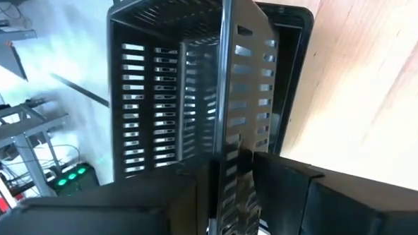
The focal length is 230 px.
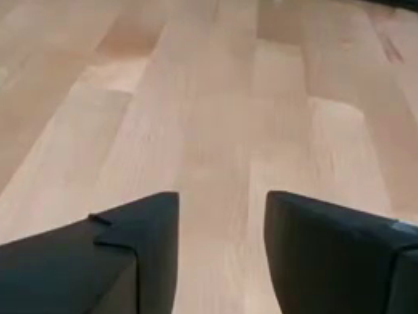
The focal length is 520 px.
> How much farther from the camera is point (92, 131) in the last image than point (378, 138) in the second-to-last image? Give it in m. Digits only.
0.20
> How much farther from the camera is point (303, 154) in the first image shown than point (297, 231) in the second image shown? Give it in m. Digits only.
0.11
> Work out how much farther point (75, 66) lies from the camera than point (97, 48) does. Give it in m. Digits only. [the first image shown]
0.30
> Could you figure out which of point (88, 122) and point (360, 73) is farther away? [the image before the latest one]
point (88, 122)
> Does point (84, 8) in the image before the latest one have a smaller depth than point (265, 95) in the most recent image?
Nope
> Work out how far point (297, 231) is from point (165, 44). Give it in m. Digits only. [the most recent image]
0.43
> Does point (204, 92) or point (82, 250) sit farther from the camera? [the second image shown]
point (204, 92)
